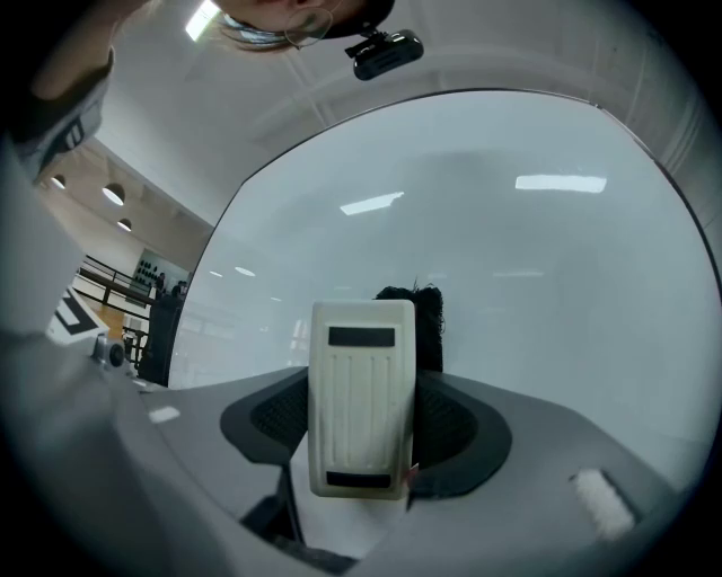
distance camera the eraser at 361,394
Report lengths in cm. 7.3
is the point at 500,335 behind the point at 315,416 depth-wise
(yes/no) Yes
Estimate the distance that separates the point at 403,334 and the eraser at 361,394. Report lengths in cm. 3.6
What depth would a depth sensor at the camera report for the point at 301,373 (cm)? 7.9
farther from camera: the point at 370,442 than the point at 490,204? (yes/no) No
